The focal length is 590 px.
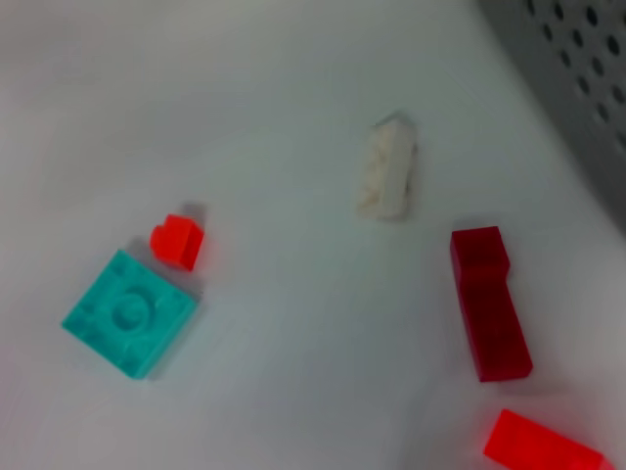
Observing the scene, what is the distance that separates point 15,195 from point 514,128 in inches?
7.28

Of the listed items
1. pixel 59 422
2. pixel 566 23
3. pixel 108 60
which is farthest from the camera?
pixel 108 60

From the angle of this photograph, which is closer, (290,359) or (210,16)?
(290,359)

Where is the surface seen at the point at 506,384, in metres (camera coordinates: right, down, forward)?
(0.061, 0.047, 0.194)

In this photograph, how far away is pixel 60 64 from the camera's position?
234 mm

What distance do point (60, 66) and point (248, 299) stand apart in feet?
0.396

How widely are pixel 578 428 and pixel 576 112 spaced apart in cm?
10.0

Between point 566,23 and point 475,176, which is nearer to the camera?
point 566,23

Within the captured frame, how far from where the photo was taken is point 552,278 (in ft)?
0.661

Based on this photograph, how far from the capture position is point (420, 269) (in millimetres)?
205

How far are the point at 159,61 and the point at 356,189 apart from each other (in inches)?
3.66

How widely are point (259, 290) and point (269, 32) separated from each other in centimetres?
10.2

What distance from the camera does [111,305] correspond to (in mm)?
199

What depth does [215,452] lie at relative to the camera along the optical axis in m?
0.193

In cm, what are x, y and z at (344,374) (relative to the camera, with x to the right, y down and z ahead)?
(0.8, 4.5, 19.7)

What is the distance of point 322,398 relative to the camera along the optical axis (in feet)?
0.642

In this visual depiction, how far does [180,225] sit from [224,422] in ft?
0.219

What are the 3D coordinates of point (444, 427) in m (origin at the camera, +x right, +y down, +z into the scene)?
(0.040, 0.061, 0.191)

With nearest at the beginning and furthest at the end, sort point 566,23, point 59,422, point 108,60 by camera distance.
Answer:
point 566,23 < point 59,422 < point 108,60

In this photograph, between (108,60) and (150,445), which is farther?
(108,60)

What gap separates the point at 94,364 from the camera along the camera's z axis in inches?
7.99

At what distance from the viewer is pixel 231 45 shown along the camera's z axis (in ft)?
0.761

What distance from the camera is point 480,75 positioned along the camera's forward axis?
0.729ft
